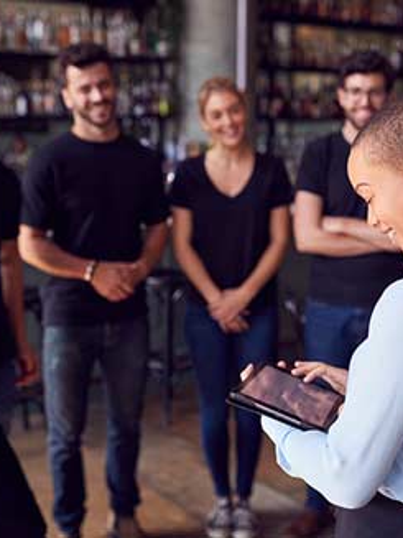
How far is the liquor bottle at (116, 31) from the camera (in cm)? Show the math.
Edges: (116, 13), (117, 55)
Actual size ~ 33.1 cm
Apparent size = sqrt((117 - 116)**2 + (55 - 13)**2) = 42 px
Focal length ~ 850 px
Distance = focal length * actual size / apparent size = 850 * 33.1 / 42 = 669.9 cm
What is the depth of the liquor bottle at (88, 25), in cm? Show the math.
Edges: (90, 10), (89, 41)
Actual size ~ 24.4 cm
Apparent size = sqrt((90 - 89)**2 + (41 - 10)**2) = 31 px
Distance = focal length * actual size / apparent size = 850 * 24.4 / 31 = 669.0 cm
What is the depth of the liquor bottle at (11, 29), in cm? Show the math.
Edges: (12, 12), (12, 50)
Actual size ~ 28.1 cm
Apparent size = 50 - 12 = 38 px
Distance = focal length * actual size / apparent size = 850 * 28.1 / 38 = 628.6 cm
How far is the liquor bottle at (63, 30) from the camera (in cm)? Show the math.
Edges: (63, 15), (62, 49)
Actual size ~ 26.3 cm
Apparent size = sqrt((63 - 62)**2 + (49 - 15)**2) = 34 px
Distance = focal length * actual size / apparent size = 850 * 26.3 / 34 = 657.5 cm
